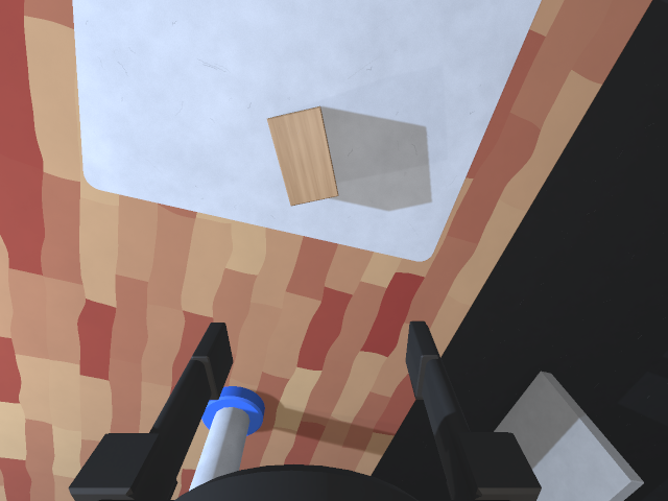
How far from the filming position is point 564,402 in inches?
59.00

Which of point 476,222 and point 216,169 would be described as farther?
point 476,222

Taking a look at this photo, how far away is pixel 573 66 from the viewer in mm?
308

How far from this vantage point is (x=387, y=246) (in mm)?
382

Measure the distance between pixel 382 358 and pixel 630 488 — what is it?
1490 millimetres

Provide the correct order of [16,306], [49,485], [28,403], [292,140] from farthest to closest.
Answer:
[49,485]
[28,403]
[16,306]
[292,140]

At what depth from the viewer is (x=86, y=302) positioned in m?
0.399

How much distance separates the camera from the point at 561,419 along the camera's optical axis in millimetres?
1492

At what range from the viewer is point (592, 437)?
134.2 cm

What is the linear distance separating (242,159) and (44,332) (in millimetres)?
359

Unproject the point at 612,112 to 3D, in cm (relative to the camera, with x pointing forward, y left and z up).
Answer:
(114.0, -99.9, 49.7)

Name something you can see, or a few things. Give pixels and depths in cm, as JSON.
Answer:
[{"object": "block", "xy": [304, 156], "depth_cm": 27.9}]

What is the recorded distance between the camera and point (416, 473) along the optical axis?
200.2 cm

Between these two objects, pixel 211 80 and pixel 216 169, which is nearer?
pixel 211 80

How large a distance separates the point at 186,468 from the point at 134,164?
511mm

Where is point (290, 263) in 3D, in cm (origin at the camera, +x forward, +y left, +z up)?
(38.7, 5.3, -1.6)

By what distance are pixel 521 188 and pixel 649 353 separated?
6.590 ft

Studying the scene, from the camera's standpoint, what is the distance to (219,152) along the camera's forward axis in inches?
12.98
